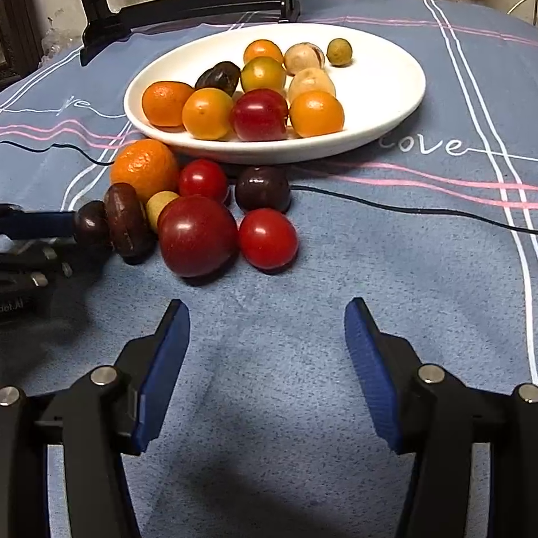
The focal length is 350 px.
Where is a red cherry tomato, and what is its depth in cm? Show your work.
Pixel: (269, 242)
Edges: (268, 208), (268, 269)
Apparent size = 269 − 208 = 61 px
Physical size ≈ 3.0 cm
Depth = focal length × physical size ÷ apparent size = 350 × 3.0 ÷ 61 = 17.2 cm
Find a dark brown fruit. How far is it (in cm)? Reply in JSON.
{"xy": [129, 229], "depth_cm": 17.4}
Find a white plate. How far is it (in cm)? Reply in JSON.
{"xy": [381, 87], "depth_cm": 28.3}
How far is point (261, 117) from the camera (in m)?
0.217
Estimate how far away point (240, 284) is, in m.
0.174
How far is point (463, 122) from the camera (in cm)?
24.1
